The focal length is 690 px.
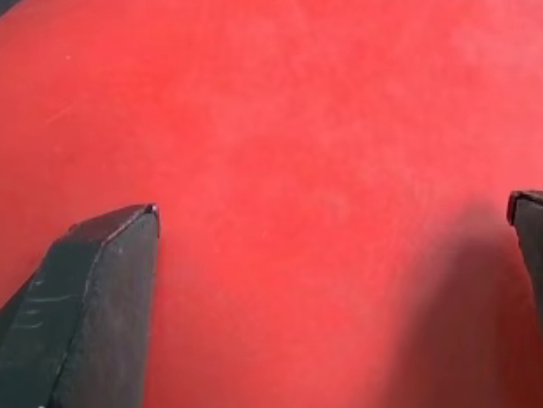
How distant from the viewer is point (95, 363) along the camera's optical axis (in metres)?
0.072

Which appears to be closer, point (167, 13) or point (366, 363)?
point (366, 363)

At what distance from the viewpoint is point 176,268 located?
10.8cm

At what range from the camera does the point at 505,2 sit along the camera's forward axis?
0.457 ft

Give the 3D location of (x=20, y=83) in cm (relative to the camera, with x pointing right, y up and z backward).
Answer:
(-4.6, 2.2, -12.4)

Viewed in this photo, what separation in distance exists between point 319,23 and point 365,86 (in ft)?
0.057

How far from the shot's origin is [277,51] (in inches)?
5.15

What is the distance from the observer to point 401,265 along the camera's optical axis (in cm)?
11.1

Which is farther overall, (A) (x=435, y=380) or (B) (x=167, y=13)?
(B) (x=167, y=13)

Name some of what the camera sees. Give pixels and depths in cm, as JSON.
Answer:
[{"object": "table tennis paddle", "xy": [307, 175], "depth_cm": 11.8}]

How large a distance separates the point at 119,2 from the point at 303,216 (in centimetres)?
5.9

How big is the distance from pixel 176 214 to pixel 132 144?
1.6 cm

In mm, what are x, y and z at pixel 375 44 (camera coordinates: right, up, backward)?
(20, 31, -134)

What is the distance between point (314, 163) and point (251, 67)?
2.4 cm

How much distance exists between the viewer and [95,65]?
0.127 metres

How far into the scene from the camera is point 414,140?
0.123m

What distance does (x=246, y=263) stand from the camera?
109 millimetres
